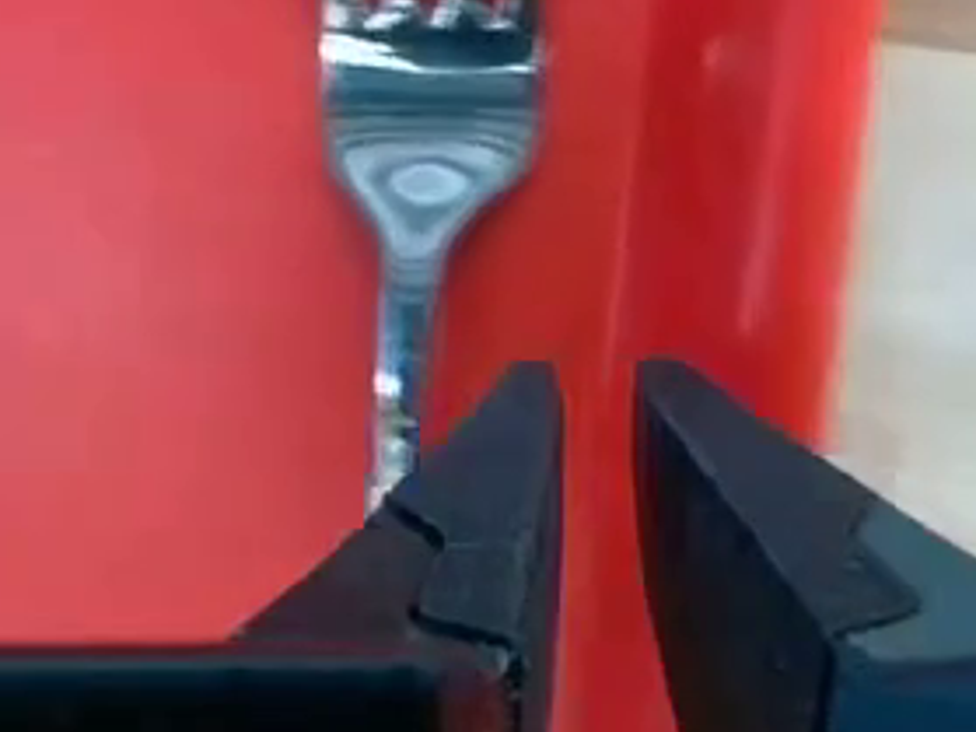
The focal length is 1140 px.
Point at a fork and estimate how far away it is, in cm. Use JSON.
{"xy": [432, 64], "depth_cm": 13.4}
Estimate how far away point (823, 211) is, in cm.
12.4
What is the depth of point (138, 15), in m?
0.142
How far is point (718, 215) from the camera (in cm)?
13.0
